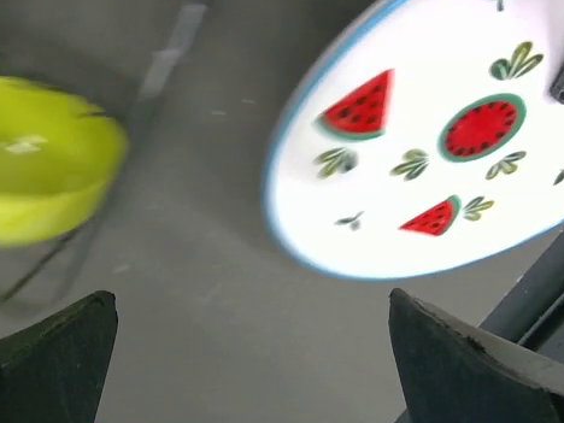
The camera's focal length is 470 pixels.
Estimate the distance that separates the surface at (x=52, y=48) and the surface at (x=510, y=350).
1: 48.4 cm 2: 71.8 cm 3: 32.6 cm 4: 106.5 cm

3

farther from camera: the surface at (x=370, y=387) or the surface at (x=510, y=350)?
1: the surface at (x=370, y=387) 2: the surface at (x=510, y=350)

1

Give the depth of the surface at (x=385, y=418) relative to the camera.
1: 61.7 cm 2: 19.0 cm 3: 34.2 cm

3

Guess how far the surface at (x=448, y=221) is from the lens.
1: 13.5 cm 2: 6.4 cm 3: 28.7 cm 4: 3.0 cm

3

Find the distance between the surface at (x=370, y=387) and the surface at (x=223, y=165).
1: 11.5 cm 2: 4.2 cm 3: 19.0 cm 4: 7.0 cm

3

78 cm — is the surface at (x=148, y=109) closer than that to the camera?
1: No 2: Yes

2

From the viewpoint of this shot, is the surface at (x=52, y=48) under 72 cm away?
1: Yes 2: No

1

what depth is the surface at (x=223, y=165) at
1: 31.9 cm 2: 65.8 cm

1

